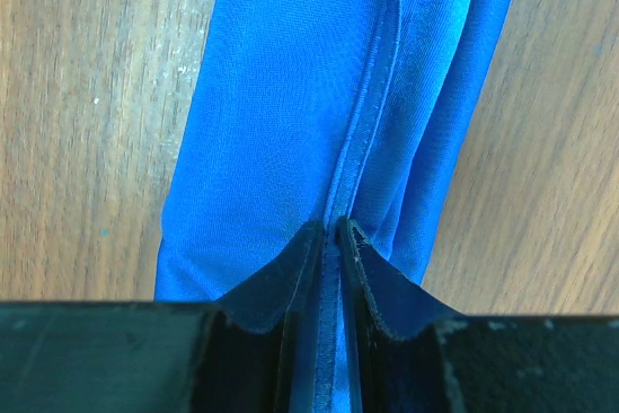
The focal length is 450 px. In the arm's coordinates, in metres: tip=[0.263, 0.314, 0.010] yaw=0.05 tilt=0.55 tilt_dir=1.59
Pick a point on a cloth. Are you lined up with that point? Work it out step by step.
Cloth: at (361, 7)
Where the gripper would land: (327, 228)
Gap right in the image: about 0.009 m
Gap up in the image: about 0.070 m
Image right, in the arm's axes = (cos(yaw), sin(yaw)) = (cos(0.05), sin(0.05)) = (0.999, 0.050)
Image up, in the arm's axes = (-sin(yaw), cos(yaw)) = (-0.050, 0.999)
Move = gap right * image right + gap up * image up = 0.009 * (0.999, 0.050) + 0.070 * (-0.050, 0.999) = (0.005, 0.070) m
New position = tip + move = (0.263, 0.314) + (0.005, 0.070) = (0.268, 0.384) m
Distance to move = sqrt(0.005^2 + 0.070^2) = 0.070 m
Lined up (within 0.02 m)? 0.070 >= 0.02, so no
